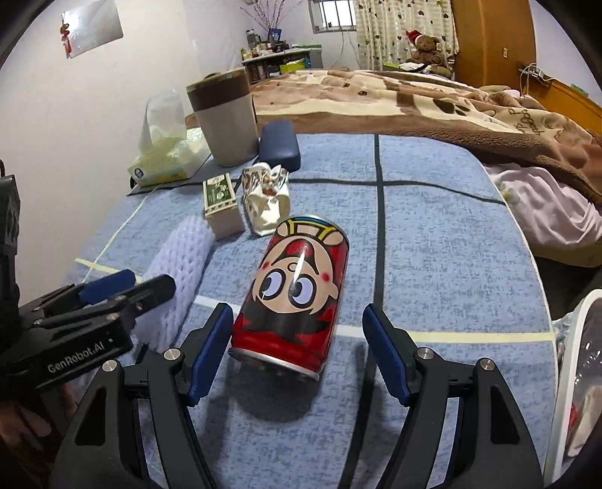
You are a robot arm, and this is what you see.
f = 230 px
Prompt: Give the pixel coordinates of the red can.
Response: (291, 301)

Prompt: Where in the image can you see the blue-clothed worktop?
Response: (432, 245)

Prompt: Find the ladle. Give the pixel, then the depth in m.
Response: ladle not found

